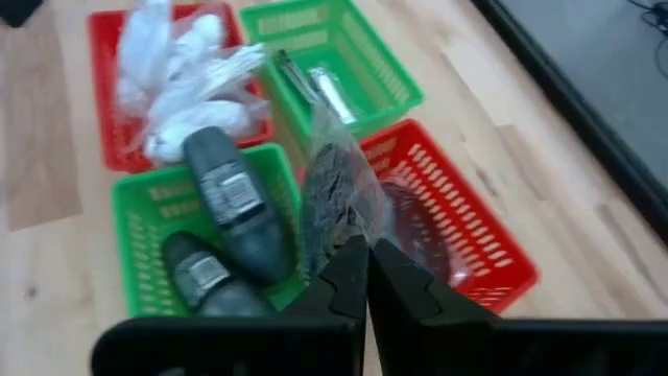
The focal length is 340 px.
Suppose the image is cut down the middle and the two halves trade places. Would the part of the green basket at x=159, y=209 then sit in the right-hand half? yes
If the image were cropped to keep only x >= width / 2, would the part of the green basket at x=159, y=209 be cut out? yes
